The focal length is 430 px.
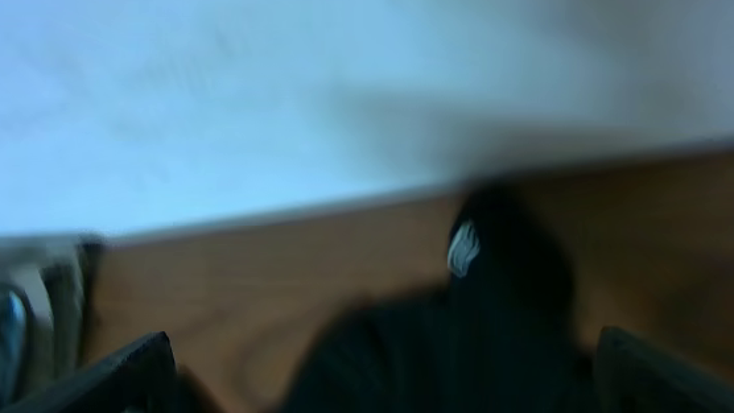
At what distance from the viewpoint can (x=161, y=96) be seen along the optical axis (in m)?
0.190

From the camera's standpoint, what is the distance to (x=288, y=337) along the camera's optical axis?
26.3 cm

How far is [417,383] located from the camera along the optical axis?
0.224m

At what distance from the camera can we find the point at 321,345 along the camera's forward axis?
0.252 metres

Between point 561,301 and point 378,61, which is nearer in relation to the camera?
point 378,61

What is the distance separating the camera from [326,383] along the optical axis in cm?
24.3

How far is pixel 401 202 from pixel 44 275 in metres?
0.281

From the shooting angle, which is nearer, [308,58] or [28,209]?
[308,58]

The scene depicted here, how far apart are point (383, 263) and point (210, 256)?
0.132 metres

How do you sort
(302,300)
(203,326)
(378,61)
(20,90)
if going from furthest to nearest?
1. (203,326)
2. (302,300)
3. (20,90)
4. (378,61)

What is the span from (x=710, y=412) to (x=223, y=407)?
0.262 meters

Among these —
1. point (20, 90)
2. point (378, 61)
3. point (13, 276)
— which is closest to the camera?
point (378, 61)

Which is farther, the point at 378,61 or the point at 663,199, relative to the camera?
the point at 663,199

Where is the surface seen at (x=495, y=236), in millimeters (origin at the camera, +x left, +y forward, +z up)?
(-71, 234, -17)

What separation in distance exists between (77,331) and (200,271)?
0.112 meters

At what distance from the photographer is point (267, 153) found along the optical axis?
0.229 meters

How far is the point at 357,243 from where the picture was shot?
0.874ft

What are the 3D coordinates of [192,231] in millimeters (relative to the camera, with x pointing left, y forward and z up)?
(130, 322, -19)

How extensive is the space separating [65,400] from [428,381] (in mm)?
184

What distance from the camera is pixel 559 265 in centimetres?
21.7

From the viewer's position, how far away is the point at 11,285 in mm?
319

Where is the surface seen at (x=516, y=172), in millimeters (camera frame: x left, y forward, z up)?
(-84, 236, 19)
